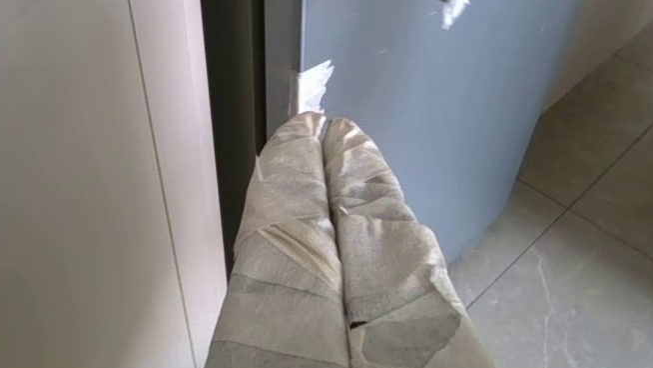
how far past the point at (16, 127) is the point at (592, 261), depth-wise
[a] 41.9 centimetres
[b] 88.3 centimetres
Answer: [b]
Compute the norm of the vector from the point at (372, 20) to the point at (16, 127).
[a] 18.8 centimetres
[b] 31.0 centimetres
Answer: [b]
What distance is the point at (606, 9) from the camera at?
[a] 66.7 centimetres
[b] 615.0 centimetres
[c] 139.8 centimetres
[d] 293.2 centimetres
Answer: [c]
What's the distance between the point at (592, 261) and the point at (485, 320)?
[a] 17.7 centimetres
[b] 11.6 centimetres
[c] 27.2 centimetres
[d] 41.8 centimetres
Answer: [c]
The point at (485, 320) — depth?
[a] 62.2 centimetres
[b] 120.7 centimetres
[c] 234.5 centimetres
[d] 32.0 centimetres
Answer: [b]
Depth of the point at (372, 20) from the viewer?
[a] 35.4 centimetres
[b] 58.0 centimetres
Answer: [b]
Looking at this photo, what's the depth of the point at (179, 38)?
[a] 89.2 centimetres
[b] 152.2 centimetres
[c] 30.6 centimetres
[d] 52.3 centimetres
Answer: [d]
